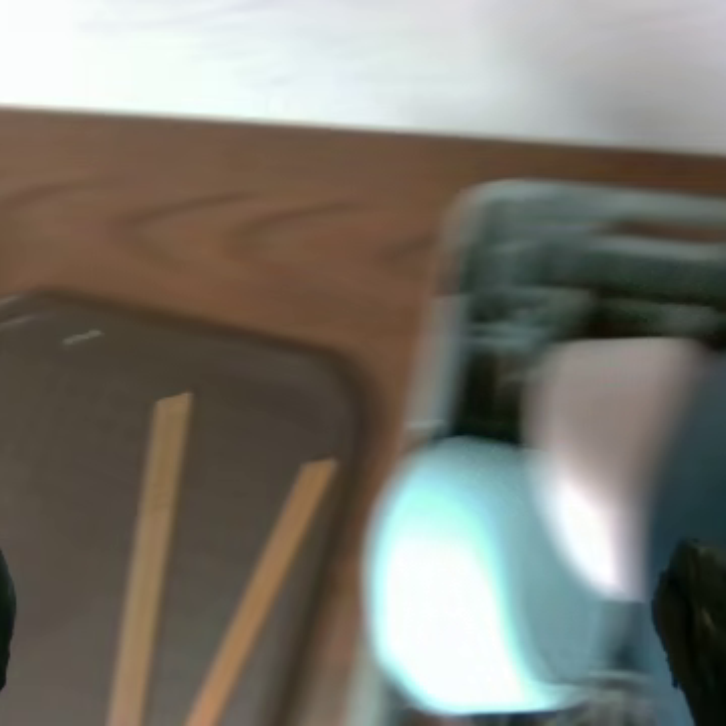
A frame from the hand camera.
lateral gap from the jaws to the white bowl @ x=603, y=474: right: 11 cm
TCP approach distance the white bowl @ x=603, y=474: 14 cm
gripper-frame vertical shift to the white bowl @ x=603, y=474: down: 7 cm
